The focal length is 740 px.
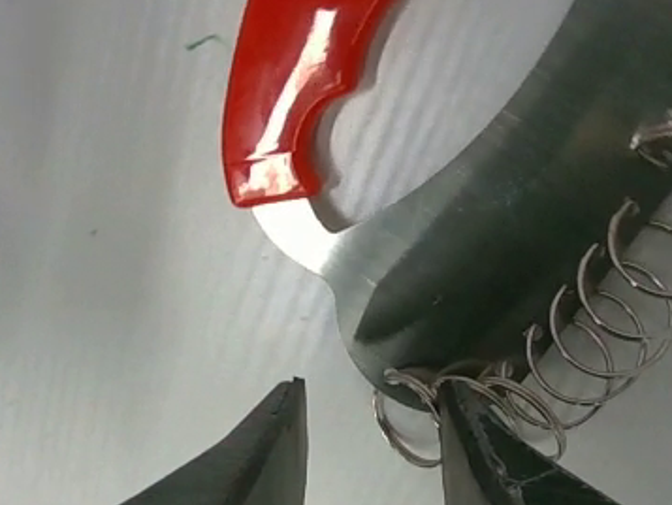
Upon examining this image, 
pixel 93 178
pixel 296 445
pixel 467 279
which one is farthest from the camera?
pixel 93 178

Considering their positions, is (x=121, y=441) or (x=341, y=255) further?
(x=121, y=441)

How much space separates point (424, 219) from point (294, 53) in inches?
1.65

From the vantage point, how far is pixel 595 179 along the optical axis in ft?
0.44

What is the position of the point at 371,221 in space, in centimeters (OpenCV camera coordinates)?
(0.8, -0.6, 15.6)

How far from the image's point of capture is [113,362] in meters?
0.20

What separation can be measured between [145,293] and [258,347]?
0.107 ft

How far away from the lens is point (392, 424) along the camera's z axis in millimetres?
166

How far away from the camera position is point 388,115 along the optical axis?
0.15 metres

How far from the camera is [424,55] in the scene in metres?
0.14

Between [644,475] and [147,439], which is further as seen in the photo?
[147,439]

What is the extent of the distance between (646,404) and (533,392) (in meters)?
0.02

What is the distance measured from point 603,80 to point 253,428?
86 mm

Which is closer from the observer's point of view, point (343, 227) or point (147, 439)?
point (343, 227)

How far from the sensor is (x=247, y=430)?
4.46 inches

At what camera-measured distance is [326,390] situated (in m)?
0.17

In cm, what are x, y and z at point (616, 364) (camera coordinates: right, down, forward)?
(5.6, 2.2, 14.1)

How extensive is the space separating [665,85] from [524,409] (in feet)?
0.22

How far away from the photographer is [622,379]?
0.14 metres

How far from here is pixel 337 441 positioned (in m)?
0.17

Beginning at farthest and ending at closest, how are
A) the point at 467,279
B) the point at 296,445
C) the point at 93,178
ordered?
the point at 93,178 → the point at 467,279 → the point at 296,445

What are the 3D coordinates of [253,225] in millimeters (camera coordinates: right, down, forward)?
(-18, -6, 168)
